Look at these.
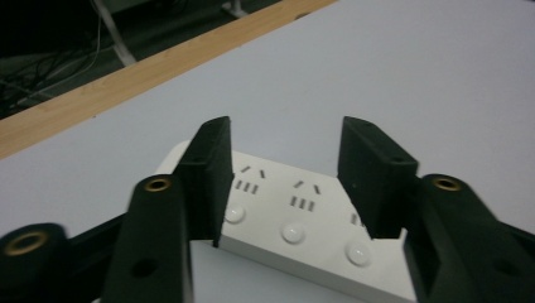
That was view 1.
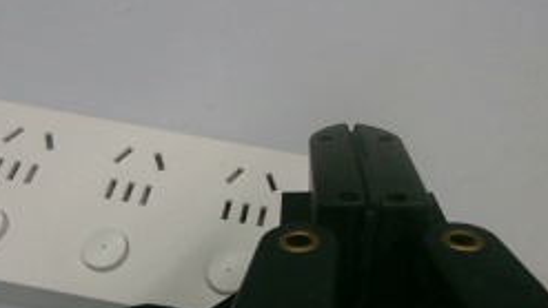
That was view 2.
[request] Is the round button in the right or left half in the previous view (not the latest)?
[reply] right
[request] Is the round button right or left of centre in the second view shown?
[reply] left
